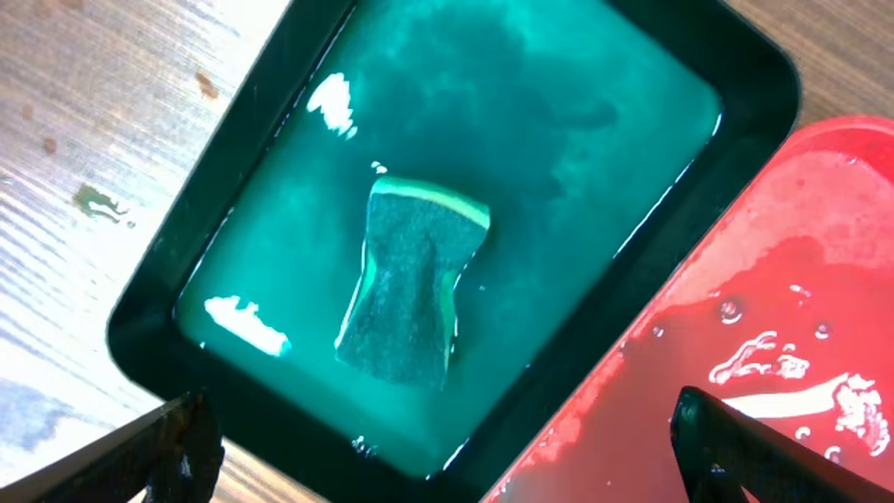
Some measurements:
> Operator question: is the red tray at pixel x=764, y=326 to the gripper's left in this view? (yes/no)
no
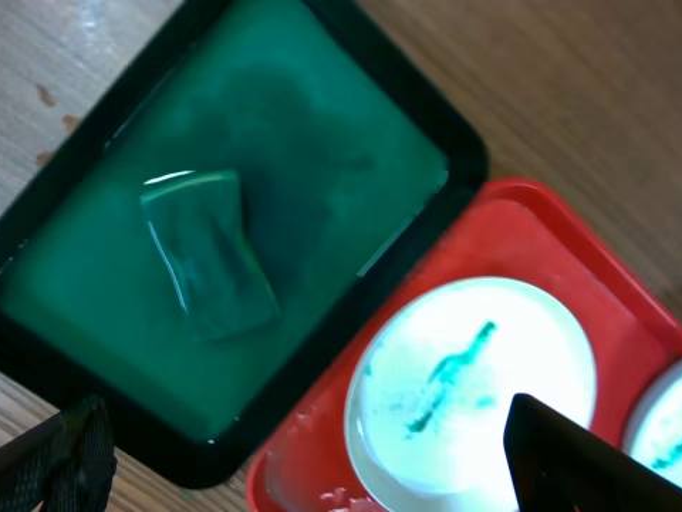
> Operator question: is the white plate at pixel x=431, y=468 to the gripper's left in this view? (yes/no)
no
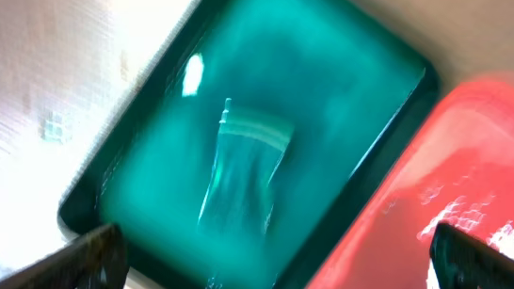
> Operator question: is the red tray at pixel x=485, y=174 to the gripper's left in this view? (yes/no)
no
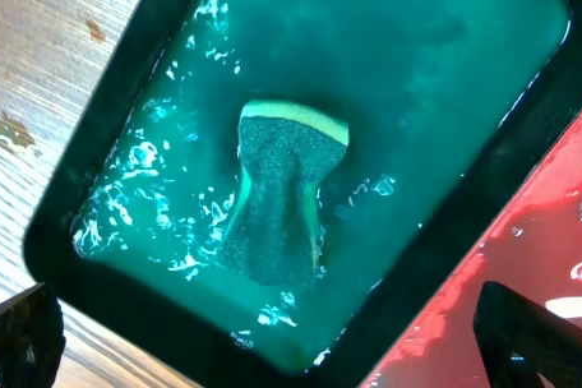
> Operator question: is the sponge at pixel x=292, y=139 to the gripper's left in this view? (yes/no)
no
